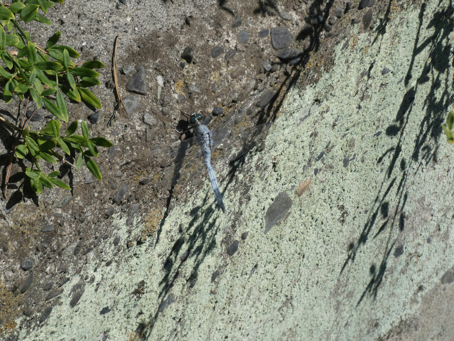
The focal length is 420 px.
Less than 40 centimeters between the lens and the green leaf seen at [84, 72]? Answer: yep
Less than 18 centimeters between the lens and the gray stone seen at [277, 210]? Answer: nope
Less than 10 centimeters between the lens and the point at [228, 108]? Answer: nope
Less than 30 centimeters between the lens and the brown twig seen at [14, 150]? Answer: yep
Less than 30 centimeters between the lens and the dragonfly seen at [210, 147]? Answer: yep
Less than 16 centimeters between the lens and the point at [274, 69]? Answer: nope
